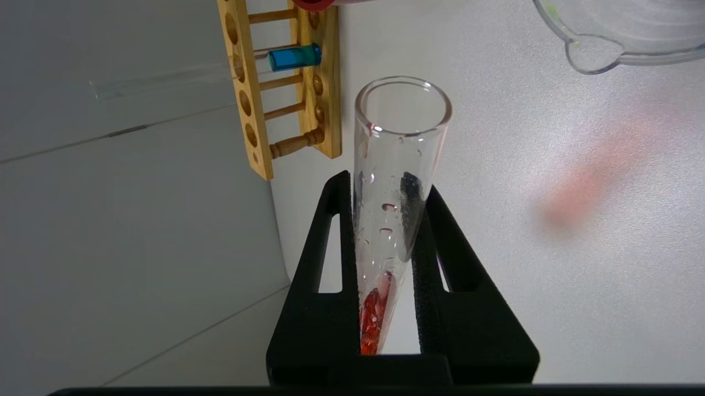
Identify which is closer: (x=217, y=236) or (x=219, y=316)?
(x=217, y=236)

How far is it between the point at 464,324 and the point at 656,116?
141mm

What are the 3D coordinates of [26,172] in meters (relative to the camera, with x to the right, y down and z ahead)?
(-0.375, -0.027, 0.410)

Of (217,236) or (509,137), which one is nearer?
(509,137)

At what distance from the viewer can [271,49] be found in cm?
30.4

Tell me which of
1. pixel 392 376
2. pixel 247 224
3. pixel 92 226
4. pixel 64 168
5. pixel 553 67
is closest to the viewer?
pixel 392 376

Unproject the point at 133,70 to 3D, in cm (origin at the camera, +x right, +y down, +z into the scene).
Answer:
(-25.9, -15.1, 42.4)

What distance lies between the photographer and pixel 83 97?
40.7 cm

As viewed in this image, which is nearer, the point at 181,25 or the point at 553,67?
the point at 553,67

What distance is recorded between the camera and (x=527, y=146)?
20.0 cm

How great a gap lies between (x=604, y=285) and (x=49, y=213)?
1.880ft

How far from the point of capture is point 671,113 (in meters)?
0.142

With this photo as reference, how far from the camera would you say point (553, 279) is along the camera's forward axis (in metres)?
0.215

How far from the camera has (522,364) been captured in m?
0.065

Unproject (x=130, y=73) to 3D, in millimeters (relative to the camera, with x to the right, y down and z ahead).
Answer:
(-263, -147, 423)

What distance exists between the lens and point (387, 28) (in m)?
0.255

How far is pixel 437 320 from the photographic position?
0.075 meters

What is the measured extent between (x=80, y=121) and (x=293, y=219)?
1.021 feet

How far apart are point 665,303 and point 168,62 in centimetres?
51.5

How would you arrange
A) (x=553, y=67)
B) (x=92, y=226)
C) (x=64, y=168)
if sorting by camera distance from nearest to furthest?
(x=553, y=67) → (x=64, y=168) → (x=92, y=226)

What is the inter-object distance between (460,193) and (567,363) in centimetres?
13.0

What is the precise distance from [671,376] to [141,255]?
23.71 inches

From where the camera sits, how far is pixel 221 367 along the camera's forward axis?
76.6 centimetres
